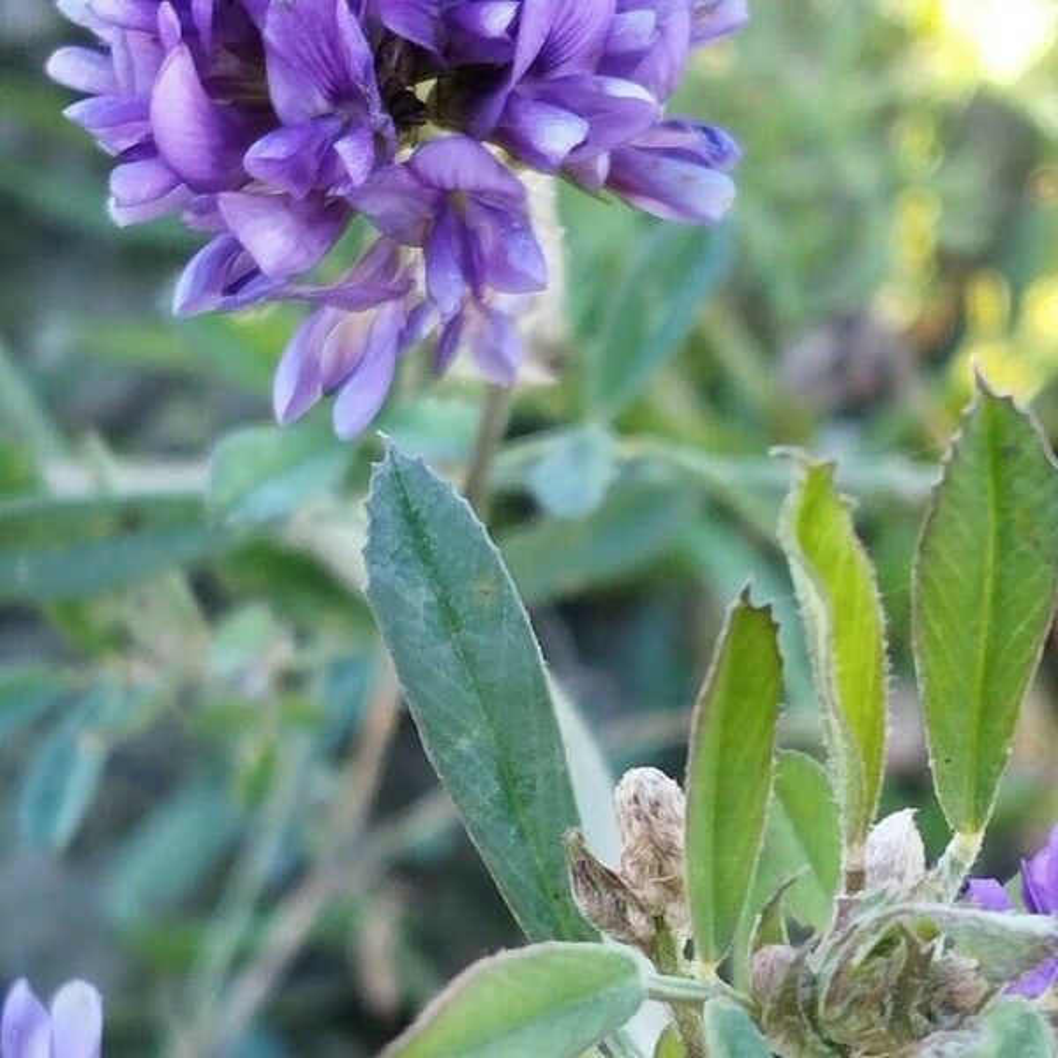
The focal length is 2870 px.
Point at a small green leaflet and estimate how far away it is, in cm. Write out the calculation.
Location: (475, 686)
Edges: (394, 450), (563, 937)
Size in pixels = sqrt((563 - 394)^2 + (937 - 450)^2) = 515 px
Real size ≈ 2.0 cm
Distance = focal length * real size / size in pixels = 2870 * 2.0 / 515 = 11.1 cm
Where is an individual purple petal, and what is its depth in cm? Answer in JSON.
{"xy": [196, 127], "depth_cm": 11.3}
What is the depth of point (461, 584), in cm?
11.0
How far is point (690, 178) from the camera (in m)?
0.122
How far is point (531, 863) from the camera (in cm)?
11.2
